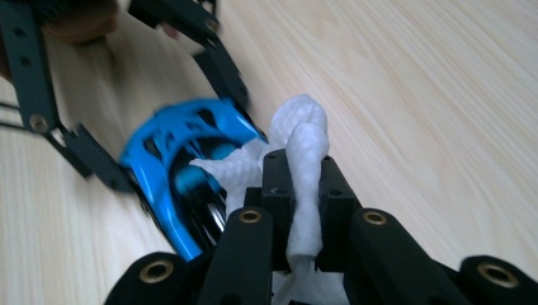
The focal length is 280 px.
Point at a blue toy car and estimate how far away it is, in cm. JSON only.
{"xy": [197, 130], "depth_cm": 13.8}
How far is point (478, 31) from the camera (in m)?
0.226
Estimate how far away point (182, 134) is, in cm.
13.6
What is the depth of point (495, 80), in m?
0.201
